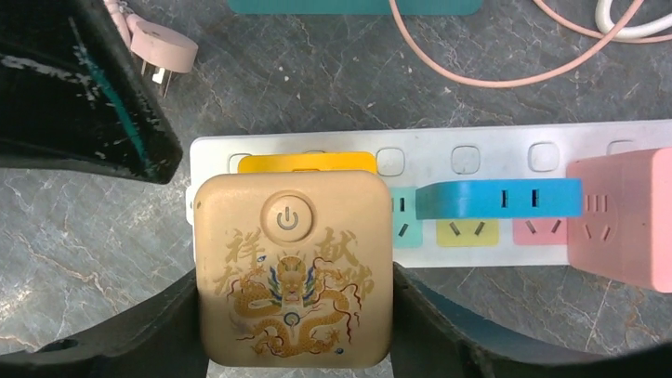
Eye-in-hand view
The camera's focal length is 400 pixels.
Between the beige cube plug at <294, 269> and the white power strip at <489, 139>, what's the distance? about 162 millimeters
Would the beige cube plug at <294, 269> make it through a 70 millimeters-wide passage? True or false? true
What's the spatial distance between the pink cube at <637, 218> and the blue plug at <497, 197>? about 63 millimeters
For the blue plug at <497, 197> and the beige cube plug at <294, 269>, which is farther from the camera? the blue plug
